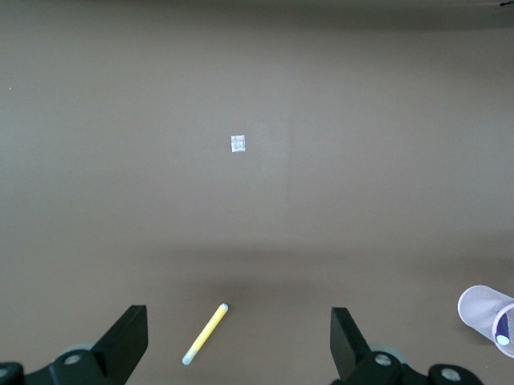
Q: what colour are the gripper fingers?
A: Black
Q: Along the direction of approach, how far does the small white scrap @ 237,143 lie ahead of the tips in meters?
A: Still 0.408 meters.
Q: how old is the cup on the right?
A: Can't tell its age from the photo.
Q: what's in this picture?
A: A plain greyish-brown surface with a small whitish square, a yellow stick with pale ends and a white cup lying on its side with something blue in it, plus two black gripper fingers at the bottom edge.
